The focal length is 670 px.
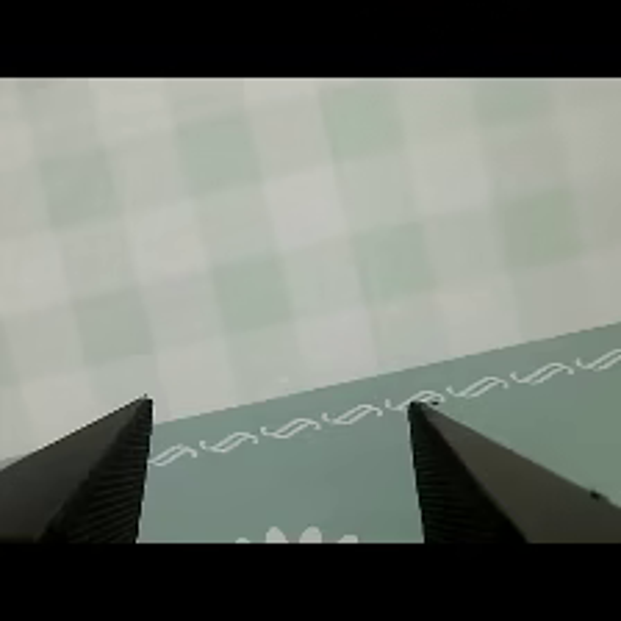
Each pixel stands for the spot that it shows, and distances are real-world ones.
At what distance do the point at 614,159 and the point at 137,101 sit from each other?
251 mm

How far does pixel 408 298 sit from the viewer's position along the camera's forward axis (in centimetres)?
35.6

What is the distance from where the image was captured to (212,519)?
370 mm

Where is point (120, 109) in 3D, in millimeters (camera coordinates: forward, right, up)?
(352, -89, 112)

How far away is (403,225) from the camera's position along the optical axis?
0.353 metres

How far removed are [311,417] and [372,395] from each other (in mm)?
35

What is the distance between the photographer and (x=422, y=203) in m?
0.351

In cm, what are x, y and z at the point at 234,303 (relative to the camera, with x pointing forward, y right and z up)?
(35.9, -3.0, 0.9)

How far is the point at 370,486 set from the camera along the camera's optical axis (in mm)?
365

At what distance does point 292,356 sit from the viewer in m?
0.361

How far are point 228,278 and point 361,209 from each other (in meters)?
0.080

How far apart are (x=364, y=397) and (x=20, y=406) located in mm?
189

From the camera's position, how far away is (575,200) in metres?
0.349

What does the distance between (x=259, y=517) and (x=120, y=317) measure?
13.4cm

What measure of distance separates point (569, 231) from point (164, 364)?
0.744 feet

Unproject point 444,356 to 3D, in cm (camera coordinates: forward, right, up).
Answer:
(35.8, 8.4, -1.9)

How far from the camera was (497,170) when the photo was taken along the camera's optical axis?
349mm

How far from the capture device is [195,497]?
0.369 metres
